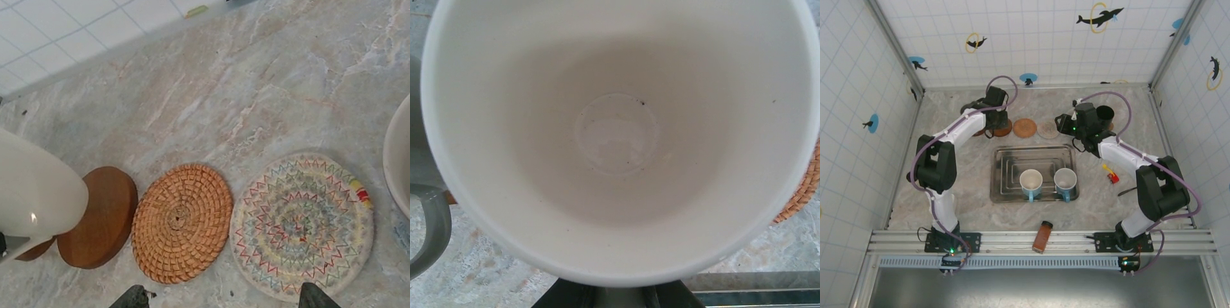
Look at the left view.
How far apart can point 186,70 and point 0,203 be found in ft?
0.764

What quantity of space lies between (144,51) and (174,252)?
0.930 ft

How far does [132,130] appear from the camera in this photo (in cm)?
41.3

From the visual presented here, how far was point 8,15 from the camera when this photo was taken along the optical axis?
0.533 metres

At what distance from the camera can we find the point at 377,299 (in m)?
0.203

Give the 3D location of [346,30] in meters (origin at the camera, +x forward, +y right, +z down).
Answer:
(0.303, 0.121, -0.105)

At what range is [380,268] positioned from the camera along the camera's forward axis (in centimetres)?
20.9

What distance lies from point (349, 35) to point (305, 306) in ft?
0.895

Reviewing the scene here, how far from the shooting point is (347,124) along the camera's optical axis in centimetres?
26.4

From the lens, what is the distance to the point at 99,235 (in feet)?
1.143

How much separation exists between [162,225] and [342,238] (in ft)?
0.518

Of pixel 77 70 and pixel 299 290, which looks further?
pixel 77 70

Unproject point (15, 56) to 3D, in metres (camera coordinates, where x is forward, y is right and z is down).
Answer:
(0.619, -0.324, -0.166)

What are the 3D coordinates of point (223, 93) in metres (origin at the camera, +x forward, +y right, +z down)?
(0.355, 0.018, -0.059)

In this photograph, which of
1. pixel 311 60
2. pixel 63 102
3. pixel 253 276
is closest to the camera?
pixel 253 276

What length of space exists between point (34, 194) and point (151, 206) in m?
0.101

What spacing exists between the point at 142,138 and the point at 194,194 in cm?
11.5

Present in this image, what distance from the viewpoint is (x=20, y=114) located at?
2.004 ft

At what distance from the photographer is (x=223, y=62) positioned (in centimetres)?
37.4

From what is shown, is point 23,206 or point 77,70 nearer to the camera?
point 23,206

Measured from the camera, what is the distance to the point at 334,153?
0.852ft

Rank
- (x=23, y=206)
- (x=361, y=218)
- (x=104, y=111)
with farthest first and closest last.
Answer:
(x=104, y=111) → (x=23, y=206) → (x=361, y=218)

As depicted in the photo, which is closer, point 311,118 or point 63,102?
point 311,118
